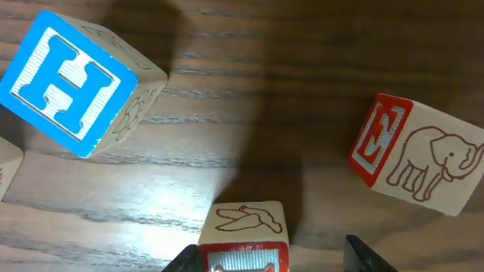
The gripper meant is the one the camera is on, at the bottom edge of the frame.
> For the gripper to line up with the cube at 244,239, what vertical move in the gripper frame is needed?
0.6 cm up
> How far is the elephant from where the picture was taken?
8.9 cm
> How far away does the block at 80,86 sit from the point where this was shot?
8.3 cm
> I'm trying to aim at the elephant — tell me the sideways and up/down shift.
5.2 cm right; 3.4 cm up
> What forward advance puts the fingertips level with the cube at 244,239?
0.5 cm
